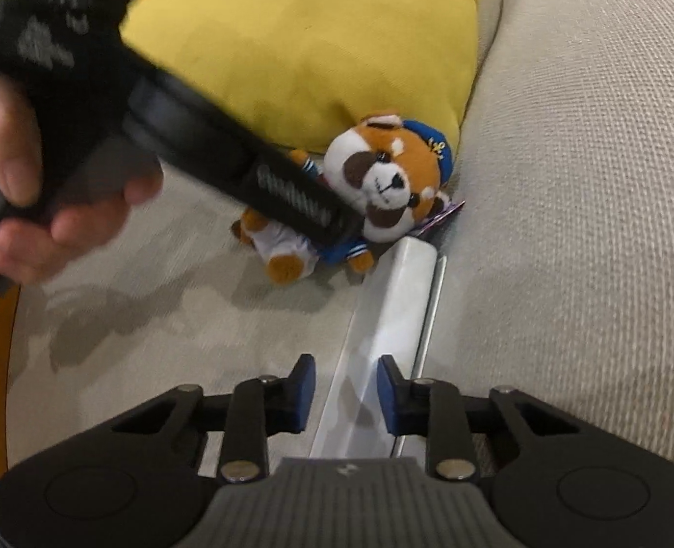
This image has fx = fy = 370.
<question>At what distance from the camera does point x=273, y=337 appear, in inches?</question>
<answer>8.6 inches</answer>
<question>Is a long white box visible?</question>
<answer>yes</answer>
